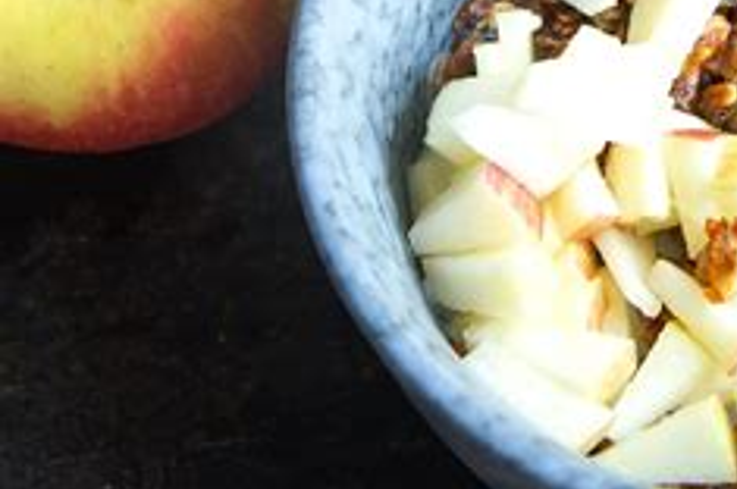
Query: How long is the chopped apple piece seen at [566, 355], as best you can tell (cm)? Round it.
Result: 2 centimeters.
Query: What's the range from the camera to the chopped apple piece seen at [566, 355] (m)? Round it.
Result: 0.51 meters.
